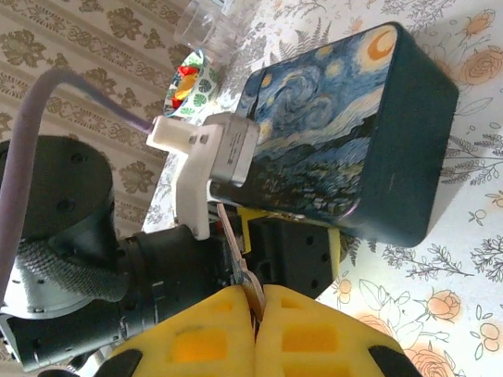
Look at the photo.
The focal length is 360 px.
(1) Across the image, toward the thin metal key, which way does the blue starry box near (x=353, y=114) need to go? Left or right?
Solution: left
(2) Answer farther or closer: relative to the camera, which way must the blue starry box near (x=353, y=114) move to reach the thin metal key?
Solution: closer
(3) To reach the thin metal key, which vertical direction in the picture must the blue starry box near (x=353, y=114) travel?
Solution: down
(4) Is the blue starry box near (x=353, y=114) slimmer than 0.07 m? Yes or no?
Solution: no
